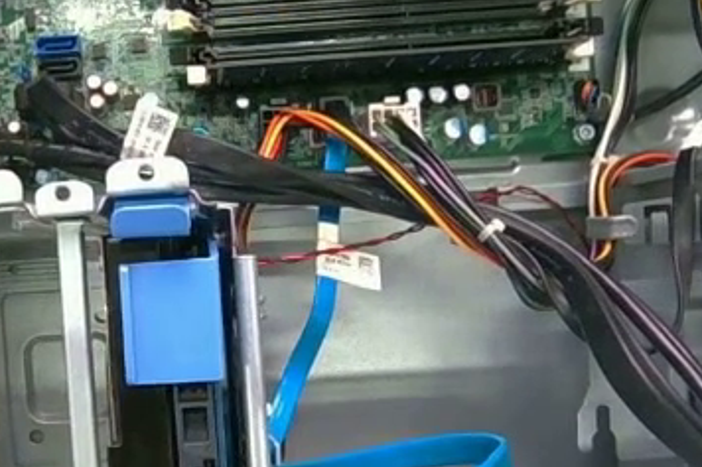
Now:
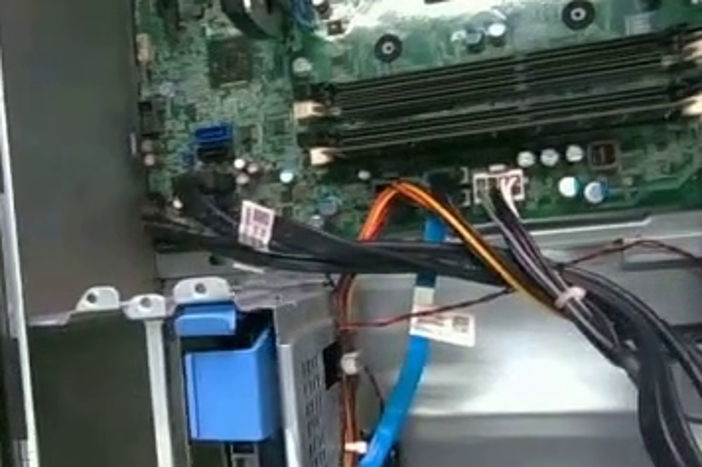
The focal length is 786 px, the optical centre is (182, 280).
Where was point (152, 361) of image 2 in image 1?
[66, 280]
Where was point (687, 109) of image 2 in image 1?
[571, 51]
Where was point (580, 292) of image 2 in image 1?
[501, 225]
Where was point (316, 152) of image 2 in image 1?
[193, 70]
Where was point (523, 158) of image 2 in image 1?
[411, 94]
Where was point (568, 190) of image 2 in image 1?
[454, 131]
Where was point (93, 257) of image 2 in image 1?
out of view
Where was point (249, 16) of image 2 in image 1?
out of view
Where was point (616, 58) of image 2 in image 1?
out of view
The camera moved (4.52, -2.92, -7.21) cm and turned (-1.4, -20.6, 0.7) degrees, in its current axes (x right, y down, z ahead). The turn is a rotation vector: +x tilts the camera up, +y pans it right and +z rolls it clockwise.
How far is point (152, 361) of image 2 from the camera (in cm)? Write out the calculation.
Same point in image 1: (66, 280)
Lens distortion: small
With the camera's turn undone = (66, 280) rotated by (1.4, 20.6, -0.7) degrees = (352, 260)
Shift in x = 352 - 152 = 200 px
Pixels from centre = 352 - 182 = 170 px
Depth = (focal length * move right - pixels from centre * move ahead) / shift = (786 * 4.52 - 170 * (-7.21)) / 200 = (3552.72 - (-1225.7)) / 200 = 4778.42 / 200 = 23.9 cm
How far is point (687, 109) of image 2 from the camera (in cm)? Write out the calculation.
Same point in image 1: (571, 51)
Lens distortion: too large to triangulate
Estimated depth ~ 28.7 cm
